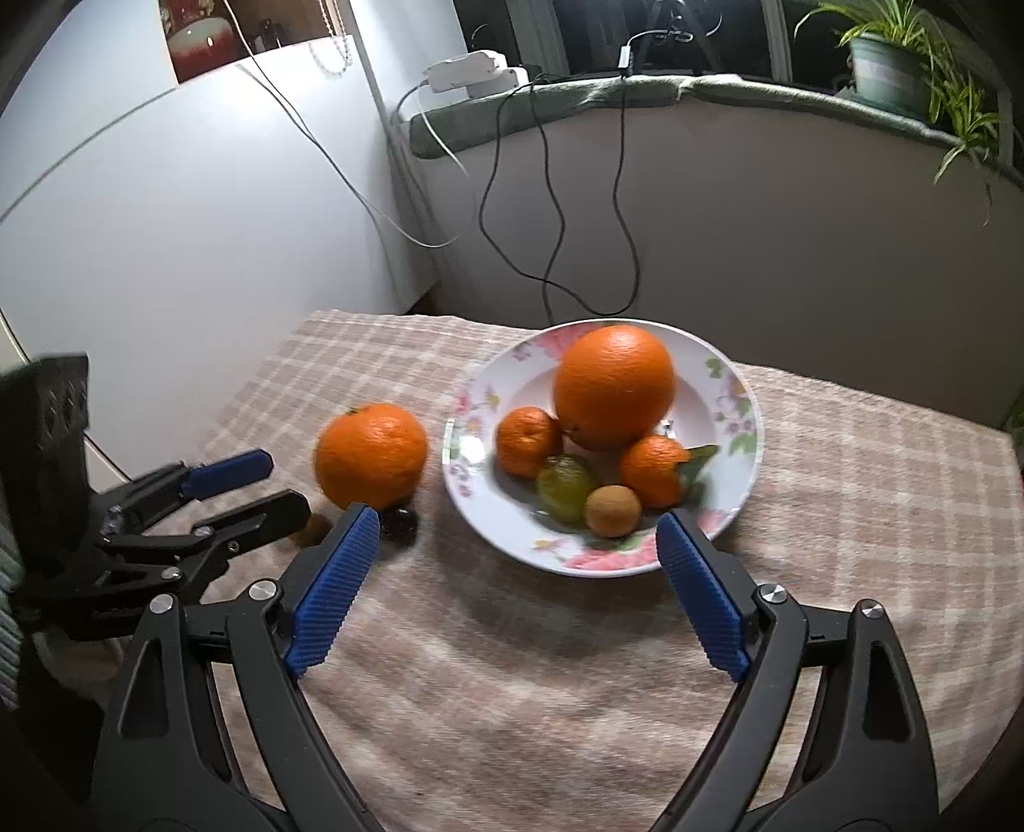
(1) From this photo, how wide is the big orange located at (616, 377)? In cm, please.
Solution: 6.6 centimeters.
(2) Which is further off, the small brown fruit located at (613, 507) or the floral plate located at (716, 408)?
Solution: The floral plate.
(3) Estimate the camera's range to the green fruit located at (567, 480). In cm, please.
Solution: 18.9 centimeters.
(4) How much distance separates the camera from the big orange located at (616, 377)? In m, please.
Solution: 0.187 meters.
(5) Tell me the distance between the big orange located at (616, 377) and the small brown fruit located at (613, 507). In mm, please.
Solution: 62 millimeters.
